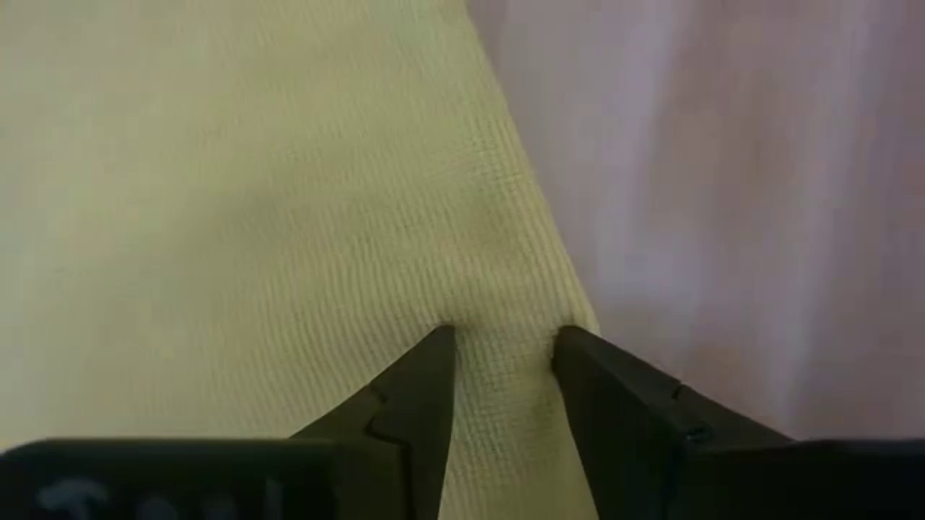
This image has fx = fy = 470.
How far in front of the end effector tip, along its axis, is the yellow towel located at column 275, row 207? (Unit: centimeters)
About 1.3 cm.
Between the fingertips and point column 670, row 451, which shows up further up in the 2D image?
The fingertips.
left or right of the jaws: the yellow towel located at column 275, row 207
Left.
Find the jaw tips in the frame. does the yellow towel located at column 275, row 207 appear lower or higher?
Higher.
